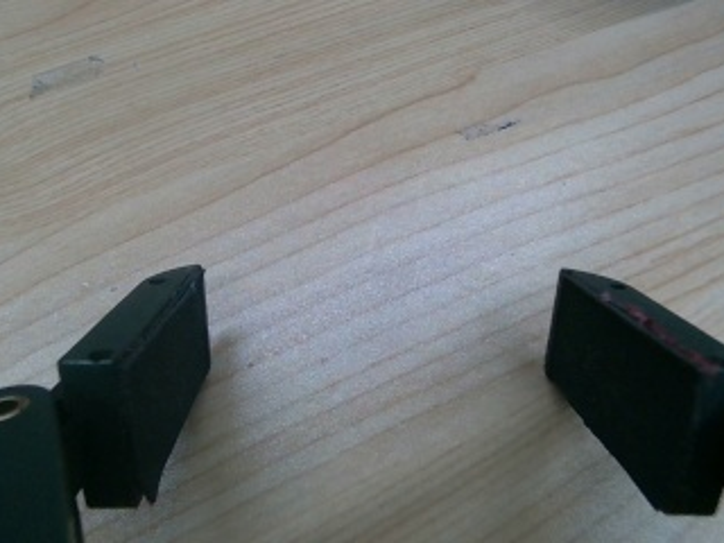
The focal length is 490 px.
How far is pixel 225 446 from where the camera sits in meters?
0.099

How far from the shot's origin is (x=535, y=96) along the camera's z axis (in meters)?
0.149

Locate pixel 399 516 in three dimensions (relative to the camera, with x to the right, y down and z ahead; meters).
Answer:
(0.007, 0.048, 0.095)

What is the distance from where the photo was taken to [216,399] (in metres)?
0.103

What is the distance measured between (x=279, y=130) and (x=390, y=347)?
0.070 meters

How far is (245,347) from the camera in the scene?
10.8cm

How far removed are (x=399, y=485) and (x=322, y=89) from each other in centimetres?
11.0

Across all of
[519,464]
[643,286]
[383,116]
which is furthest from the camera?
[383,116]

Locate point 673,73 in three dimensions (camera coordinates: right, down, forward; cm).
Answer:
(9.6, -6.1, 15.7)

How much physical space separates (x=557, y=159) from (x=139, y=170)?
0.114 meters

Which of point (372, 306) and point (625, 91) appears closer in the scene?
point (372, 306)

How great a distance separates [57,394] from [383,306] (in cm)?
7.0

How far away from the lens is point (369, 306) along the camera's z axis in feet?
0.377

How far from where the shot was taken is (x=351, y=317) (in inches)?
4.46

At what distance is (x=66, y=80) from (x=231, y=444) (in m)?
0.121

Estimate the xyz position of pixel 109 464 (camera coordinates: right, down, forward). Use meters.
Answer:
(-0.033, 0.025, 0.061)

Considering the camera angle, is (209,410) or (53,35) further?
(53,35)

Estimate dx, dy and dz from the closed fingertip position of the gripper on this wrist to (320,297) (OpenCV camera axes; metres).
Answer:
(-0.012, -0.001, 0.001)

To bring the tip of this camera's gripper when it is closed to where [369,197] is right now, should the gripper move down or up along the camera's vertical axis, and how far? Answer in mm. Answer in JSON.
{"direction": "up", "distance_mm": 27}

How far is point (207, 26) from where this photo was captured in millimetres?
157

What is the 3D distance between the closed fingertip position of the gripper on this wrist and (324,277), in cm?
1.3

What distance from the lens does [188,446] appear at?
9.8 cm

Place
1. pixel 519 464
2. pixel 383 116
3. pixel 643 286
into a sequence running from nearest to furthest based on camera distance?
pixel 519 464 → pixel 643 286 → pixel 383 116

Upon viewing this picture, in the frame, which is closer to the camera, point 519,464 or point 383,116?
point 519,464

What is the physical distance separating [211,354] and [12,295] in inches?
1.99

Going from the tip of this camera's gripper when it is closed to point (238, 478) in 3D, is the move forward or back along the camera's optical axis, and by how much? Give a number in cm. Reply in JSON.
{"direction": "back", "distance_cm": 1.8}

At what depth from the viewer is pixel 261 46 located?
15.4 centimetres
